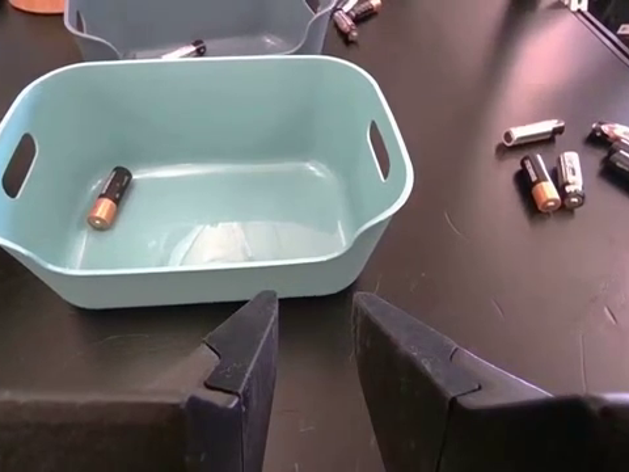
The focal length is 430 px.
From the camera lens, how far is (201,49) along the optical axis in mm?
411

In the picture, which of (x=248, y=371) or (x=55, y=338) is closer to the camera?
(x=248, y=371)

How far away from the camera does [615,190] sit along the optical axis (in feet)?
1.075

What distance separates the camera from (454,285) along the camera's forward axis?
256 mm

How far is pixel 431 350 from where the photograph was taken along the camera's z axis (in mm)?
74

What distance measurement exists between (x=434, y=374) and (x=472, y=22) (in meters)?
0.548

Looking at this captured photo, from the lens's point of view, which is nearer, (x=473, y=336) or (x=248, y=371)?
(x=248, y=371)

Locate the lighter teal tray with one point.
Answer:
[51,249]

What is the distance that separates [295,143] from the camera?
301mm

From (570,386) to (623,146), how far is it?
223 millimetres

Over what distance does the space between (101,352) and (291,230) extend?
5.16 inches

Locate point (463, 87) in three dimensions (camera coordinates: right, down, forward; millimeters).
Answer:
(139, -140, 413)

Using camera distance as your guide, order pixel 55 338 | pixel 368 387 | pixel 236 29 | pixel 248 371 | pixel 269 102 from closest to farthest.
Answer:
1. pixel 248 371
2. pixel 368 387
3. pixel 55 338
4. pixel 269 102
5. pixel 236 29

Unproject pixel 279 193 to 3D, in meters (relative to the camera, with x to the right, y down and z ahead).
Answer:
(-0.025, -0.029, 0.294)

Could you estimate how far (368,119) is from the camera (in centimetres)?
25.1

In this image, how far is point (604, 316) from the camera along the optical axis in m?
0.251

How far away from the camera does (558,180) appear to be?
32.3cm

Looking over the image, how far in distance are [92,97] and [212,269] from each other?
0.467 feet
